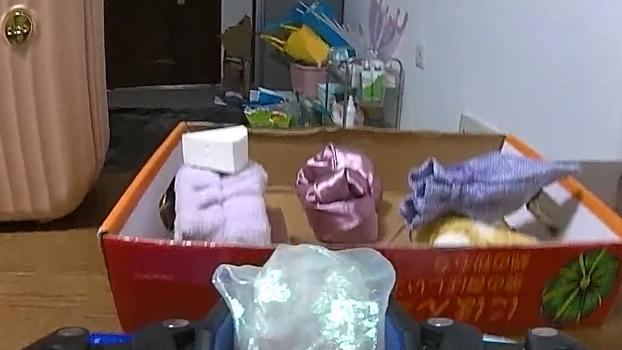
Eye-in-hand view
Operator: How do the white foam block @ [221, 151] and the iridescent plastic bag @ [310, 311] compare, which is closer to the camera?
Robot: iridescent plastic bag
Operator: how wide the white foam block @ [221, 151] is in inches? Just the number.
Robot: 1.1
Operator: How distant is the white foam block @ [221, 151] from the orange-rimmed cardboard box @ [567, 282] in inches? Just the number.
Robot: 8.9
